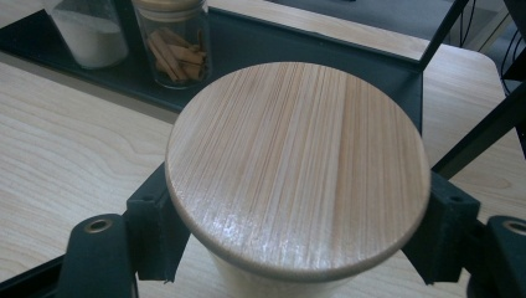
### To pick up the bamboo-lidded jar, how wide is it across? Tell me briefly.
The bamboo-lidded jar is roughly 6.8 cm across.

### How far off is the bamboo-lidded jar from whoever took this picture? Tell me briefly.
The depth of the bamboo-lidded jar is 6.9 cm.

